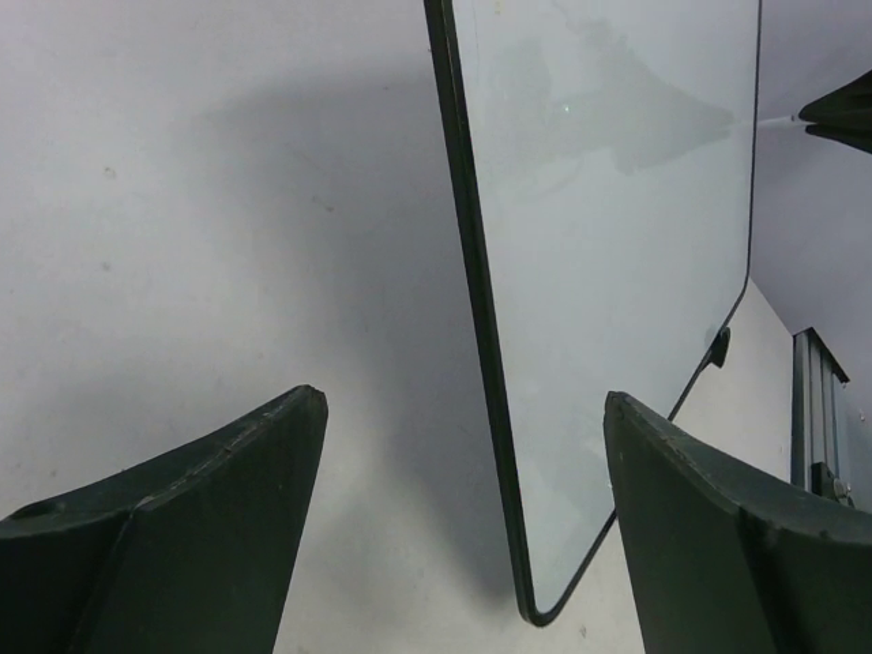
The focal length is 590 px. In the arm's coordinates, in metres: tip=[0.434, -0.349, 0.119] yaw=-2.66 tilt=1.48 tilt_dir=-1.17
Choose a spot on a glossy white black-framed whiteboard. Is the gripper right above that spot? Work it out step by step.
Glossy white black-framed whiteboard: pixel (597, 91)
Spot straight below the gripper: (281, 491)
Gap right in the image ≈ 0.041 m
Gap up in the image ≈ 0.134 m
Image right, in the arm's axes = (cos(yaw), sin(yaw)) = (cos(-2.66), sin(-2.66)) = (-0.886, -0.463)
Image up, in the arm's axes = (-sin(yaw), cos(yaw)) = (0.463, -0.886)
Move = gap right × image right + gap up × image up = 0.041 × (-0.886, -0.463) + 0.134 × (0.463, -0.886) = (0.026, -0.138) m
Target = tip + move = (0.434, -0.349) + (0.026, -0.138) = (0.460, -0.487) m
Distance to move = √(0.026² + (-0.138)²) = 0.140 m
Lined up (within 0.02 m)? 0.140 ≥ 0.02, so no
